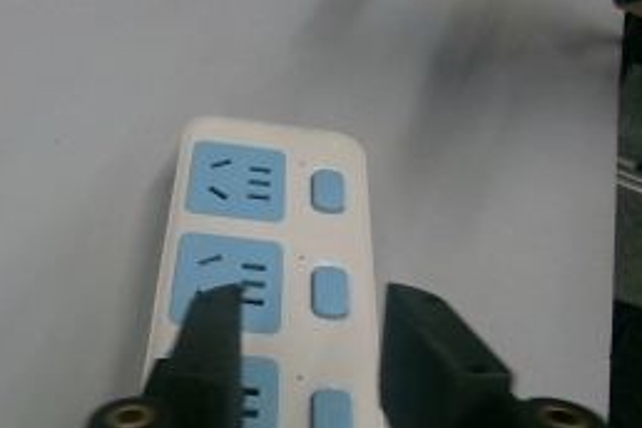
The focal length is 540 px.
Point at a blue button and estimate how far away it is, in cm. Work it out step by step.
Pixel: (332, 401)
Endpoints: (312, 421), (352, 421)
Size in pixels = 352 - 312 = 40 px
Actual size ≈ 1.2 cm
Depth = focal length · actual size / size in pixels = 540 · 1.2 / 40 = 16.2 cm
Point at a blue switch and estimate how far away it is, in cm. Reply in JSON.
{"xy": [327, 274], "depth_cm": 17.7}
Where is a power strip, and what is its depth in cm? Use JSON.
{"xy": [269, 215], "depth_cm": 18.7}
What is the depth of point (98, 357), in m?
0.19
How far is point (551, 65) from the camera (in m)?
0.30
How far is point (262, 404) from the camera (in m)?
0.15
